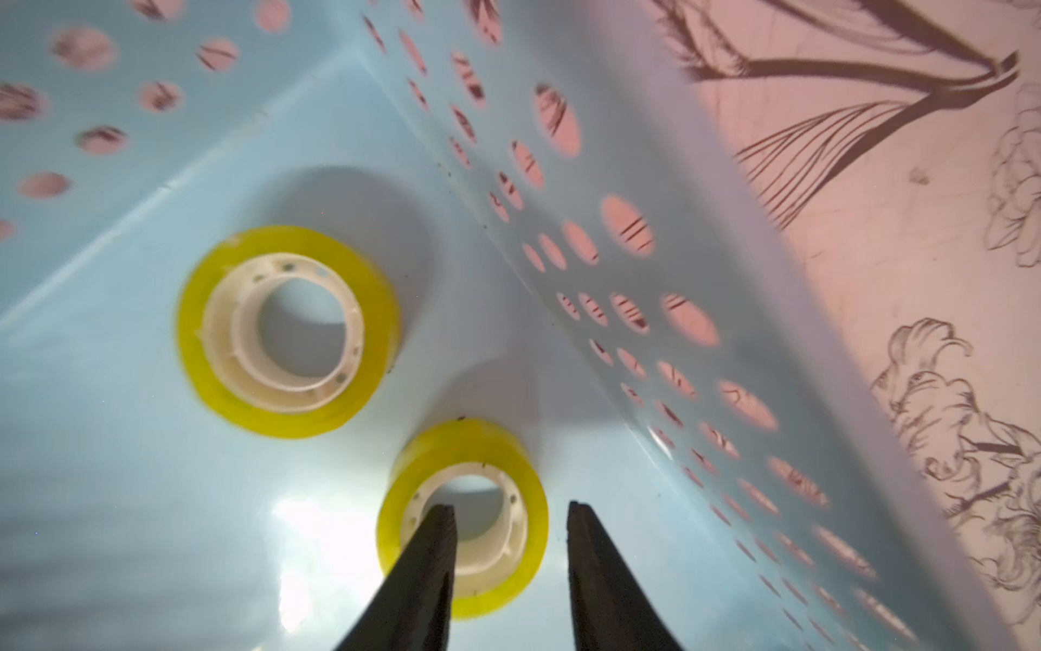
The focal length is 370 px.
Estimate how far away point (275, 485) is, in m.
0.110
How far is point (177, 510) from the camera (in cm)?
10.7
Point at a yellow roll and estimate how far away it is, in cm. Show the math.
Pixel: (265, 256)
Edges: (226, 418), (341, 244)
Apparent size = √((341 - 226)² + (418 - 244)²) = 209 px
Real size ≈ 4.8 cm
Distance from the camera = focal length × real size / apparent size = 370 × 4.8 / 209 = 8.5 cm
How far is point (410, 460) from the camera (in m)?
0.097
